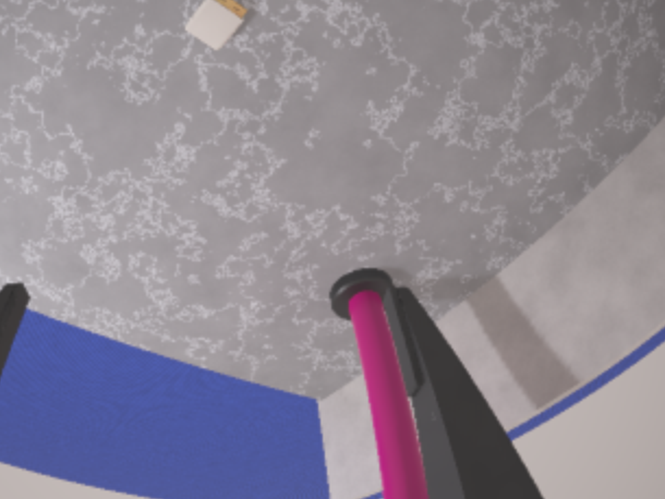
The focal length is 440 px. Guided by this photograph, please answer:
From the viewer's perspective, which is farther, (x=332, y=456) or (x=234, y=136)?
(x=332, y=456)

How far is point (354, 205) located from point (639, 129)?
0.419 m

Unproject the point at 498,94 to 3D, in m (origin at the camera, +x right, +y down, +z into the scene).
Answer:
(0.180, -0.161, 0.423)

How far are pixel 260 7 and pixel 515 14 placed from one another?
0.802 feet

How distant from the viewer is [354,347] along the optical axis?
695mm

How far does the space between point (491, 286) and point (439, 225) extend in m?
0.164

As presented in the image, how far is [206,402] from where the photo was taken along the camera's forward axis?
94.41 inches

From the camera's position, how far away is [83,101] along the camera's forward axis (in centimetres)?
33.9

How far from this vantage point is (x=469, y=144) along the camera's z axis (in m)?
0.461

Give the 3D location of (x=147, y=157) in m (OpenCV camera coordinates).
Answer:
(-0.180, -0.093, 0.397)

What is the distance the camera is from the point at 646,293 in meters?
0.439

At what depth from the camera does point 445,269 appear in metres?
0.599

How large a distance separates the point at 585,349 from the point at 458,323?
0.698 feet

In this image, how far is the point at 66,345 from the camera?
1.832m

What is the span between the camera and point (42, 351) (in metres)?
1.840
